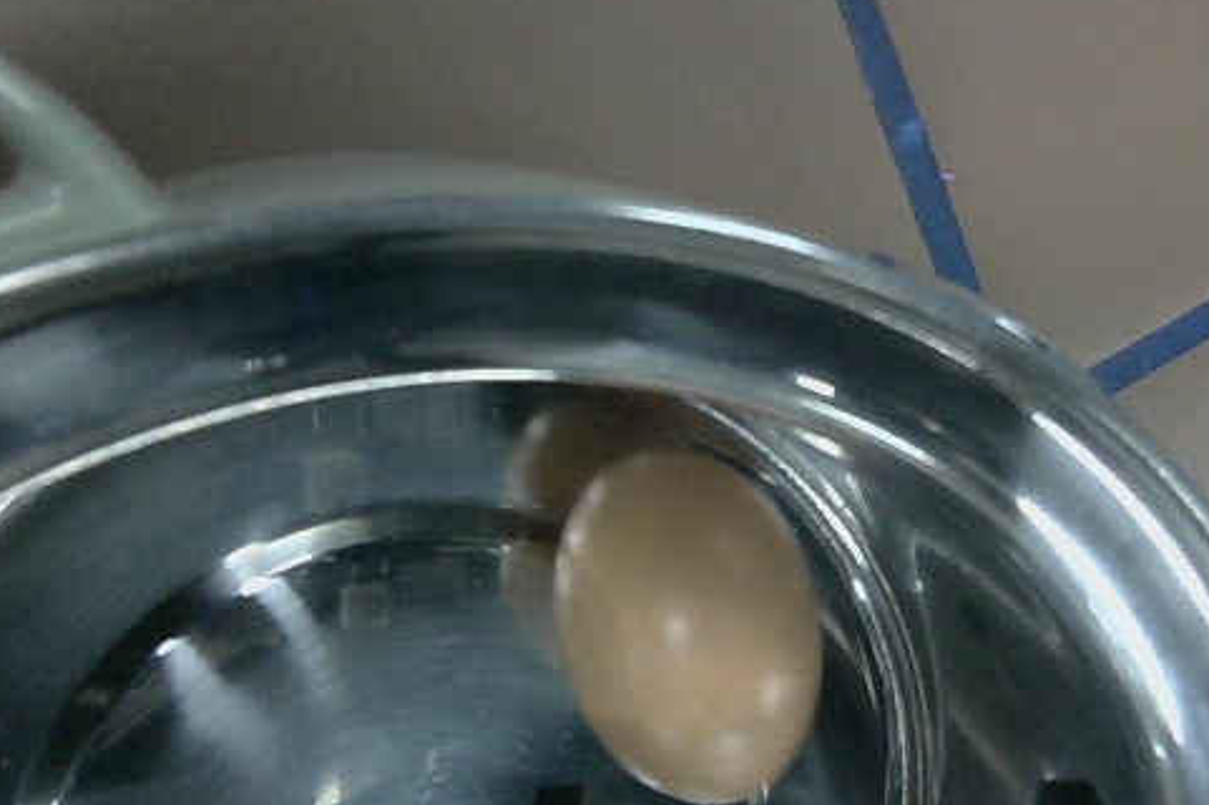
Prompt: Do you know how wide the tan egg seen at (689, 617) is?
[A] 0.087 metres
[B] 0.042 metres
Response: [B]

